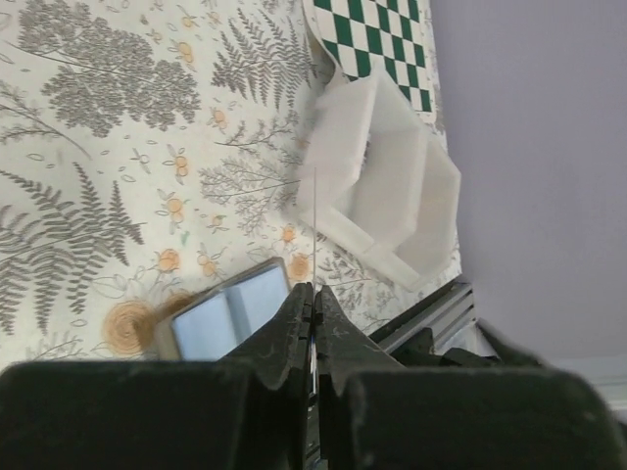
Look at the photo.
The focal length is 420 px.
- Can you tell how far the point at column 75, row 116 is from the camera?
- approx. 28.2 centimeters
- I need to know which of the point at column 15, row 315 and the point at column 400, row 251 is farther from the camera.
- the point at column 400, row 251
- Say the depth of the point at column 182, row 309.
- approx. 31.6 centimeters
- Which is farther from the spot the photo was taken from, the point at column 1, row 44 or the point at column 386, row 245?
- the point at column 386, row 245
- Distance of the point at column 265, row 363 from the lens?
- approx. 7.9 centimeters
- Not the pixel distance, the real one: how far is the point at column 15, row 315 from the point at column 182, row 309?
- approx. 10.4 centimeters
